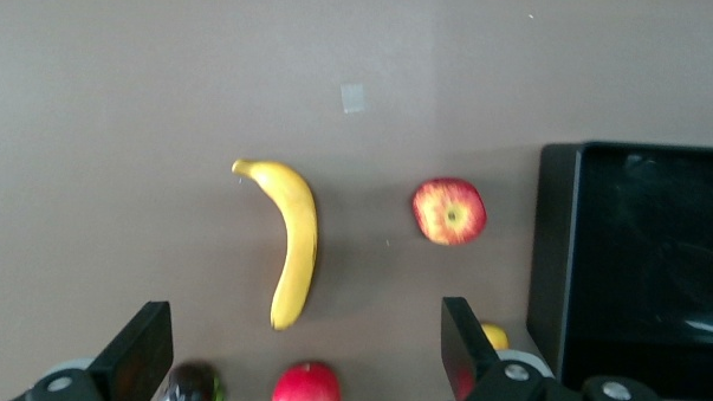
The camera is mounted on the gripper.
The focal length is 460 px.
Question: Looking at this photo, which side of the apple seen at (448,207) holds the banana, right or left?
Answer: left

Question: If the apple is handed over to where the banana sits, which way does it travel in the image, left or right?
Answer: left

